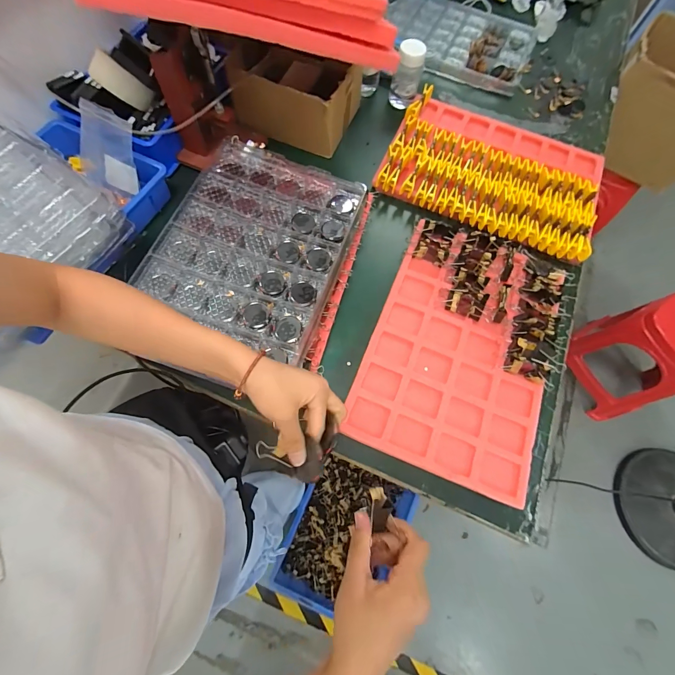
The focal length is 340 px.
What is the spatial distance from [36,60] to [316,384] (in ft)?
2.838

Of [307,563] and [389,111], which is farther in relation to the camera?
[307,563]

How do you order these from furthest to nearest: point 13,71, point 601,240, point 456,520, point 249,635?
1. point 601,240
2. point 456,520
3. point 249,635
4. point 13,71

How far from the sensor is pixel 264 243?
62.2cm

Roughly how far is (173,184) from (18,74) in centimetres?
29.3

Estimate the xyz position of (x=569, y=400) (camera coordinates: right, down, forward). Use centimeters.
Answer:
(98.4, 26.7, 143.9)

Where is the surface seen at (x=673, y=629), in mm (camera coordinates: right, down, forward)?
(1190, 1035, 1201)

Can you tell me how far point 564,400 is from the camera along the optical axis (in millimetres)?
1443

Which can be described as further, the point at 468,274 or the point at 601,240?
the point at 601,240

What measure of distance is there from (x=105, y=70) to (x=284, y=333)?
0.678m

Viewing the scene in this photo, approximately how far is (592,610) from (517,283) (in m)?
1.368

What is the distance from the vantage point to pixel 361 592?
0.277 metres

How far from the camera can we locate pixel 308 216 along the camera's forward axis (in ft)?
2.115

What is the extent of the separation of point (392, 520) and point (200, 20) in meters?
0.736

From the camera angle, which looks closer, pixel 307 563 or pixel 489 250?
pixel 489 250

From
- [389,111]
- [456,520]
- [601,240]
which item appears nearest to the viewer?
[389,111]

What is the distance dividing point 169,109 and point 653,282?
2.274m

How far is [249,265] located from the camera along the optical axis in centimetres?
60.3

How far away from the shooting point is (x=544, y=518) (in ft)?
4.265

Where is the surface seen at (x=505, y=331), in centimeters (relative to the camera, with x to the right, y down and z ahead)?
(33.0, -1.3, 66.6)

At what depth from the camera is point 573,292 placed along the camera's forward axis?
73.2 cm

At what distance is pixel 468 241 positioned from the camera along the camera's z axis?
0.727m

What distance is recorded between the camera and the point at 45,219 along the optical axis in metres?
0.470
